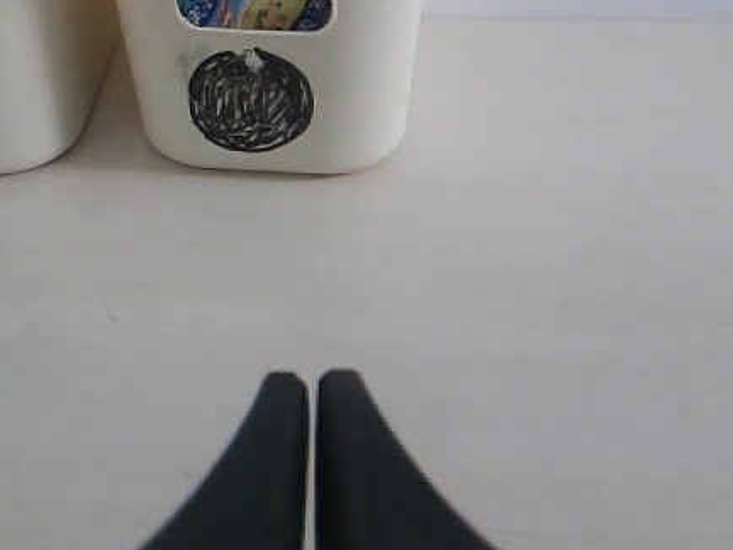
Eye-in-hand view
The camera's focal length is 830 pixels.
Query: Report the point-to-point distance between pixel (509, 381) and the circle bin @ (391, 38). (Unit: centimetres) Roughly is fine.
Result: roughly 19 cm
Query: How big is the depth gap between pixel (143, 48) and pixel (509, 381) in centimetres? Roughly is fine.
Result: It's 7 cm deeper.
Query: Is it pixel (184, 423) or the circle bin @ (391, 38) that's farther from the camera?
Result: The circle bin @ (391, 38) is further away.
